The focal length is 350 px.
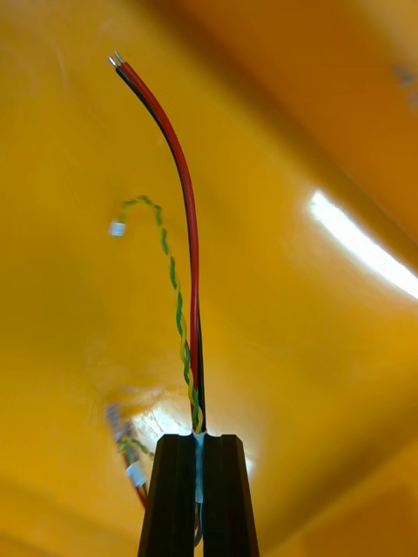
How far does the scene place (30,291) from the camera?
148 mm

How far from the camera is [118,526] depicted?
20.3cm

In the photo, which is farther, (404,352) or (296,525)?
(296,525)

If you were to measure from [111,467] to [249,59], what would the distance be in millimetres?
204

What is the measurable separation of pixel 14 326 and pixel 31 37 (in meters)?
0.11

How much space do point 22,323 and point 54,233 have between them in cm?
4.6

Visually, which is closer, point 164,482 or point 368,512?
point 164,482

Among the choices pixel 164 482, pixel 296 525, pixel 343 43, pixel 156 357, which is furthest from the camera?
pixel 296 525

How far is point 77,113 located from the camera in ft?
0.41

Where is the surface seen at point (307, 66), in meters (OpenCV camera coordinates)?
(0.038, -0.077, 0.123)

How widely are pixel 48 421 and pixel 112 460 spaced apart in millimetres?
41

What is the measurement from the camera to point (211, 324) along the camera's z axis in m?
0.16

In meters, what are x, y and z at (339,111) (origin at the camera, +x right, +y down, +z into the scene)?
(0.052, -0.063, 0.129)

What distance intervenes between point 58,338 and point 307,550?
18.9 centimetres

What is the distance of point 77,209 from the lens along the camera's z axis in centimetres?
13.7

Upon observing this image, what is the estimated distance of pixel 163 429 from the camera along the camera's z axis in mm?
178

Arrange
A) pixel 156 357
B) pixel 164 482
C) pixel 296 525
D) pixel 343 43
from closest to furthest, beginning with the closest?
pixel 164 482 → pixel 343 43 → pixel 156 357 → pixel 296 525

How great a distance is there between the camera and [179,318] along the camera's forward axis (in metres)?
0.16

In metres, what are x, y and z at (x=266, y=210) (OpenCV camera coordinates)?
(0.026, -0.028, 0.141)

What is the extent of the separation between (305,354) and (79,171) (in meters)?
0.13

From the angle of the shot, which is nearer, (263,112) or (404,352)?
(263,112)

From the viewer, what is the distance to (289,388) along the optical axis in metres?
0.17

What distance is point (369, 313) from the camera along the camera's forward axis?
161 mm
